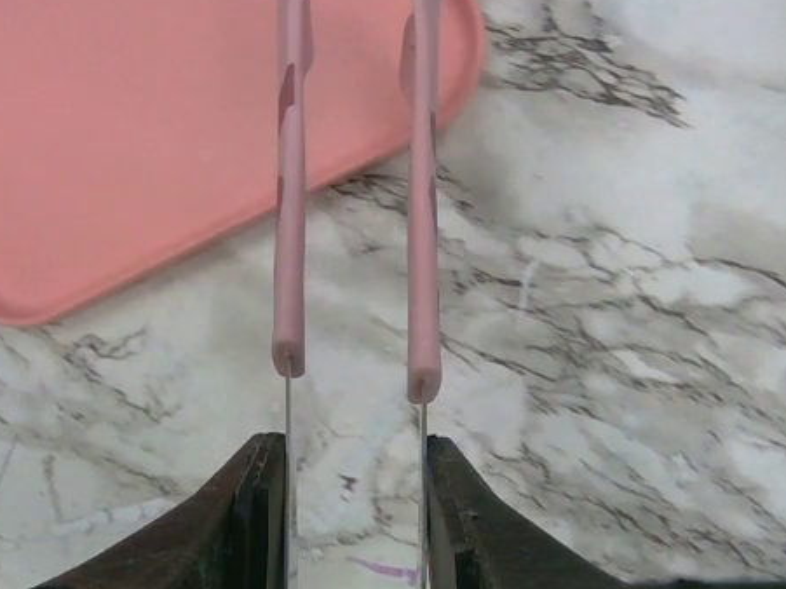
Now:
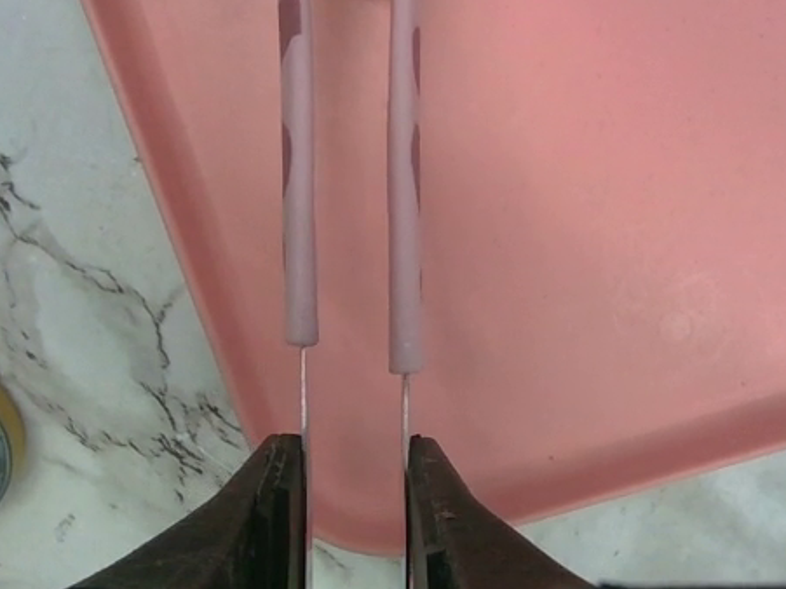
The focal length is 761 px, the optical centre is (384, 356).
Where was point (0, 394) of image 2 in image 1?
out of view
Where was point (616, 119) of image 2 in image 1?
[150, 32]
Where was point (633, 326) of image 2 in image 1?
[182, 158]
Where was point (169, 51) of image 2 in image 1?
out of view
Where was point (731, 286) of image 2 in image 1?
[238, 121]
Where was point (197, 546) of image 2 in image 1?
on the gripper
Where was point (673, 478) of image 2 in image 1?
[220, 258]
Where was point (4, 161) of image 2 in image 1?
out of view
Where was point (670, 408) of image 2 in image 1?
[215, 211]
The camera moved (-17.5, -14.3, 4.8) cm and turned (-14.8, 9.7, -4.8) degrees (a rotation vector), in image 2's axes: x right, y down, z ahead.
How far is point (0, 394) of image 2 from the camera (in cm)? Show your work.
Same point in image 1: out of view, so can't triangulate
Estimated depth ≈ 19.9 cm
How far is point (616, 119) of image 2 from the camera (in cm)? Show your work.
Same point in image 1: (150, 32)
Lens distortion: small
Without the rotation = (150, 32) rotated by (14.8, -9.7, 4.8) degrees = (-13, -306)
Shift in x = -13 − 616 = -629 px
Pixels from centre = -13 − 384 = -397 px
Depth = (focal length × move right − pixels from centre × move ahead) / shift = (761 × (-17.5) − (-397) × 4.8) / (-629) = (-13317.5 − (-1905.6)) / (-629) = -11411.9 / (-629) = 18.1 cm
